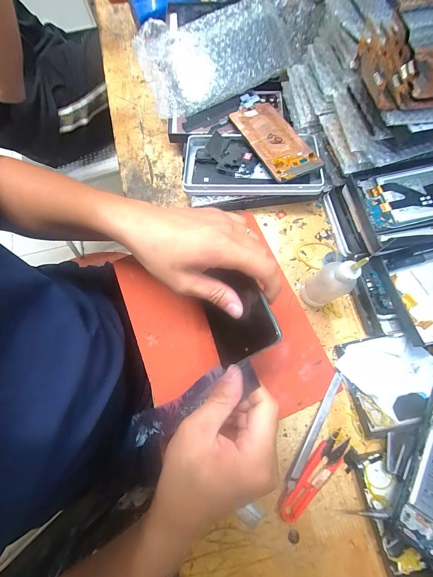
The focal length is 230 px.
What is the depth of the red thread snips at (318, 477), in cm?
24.4
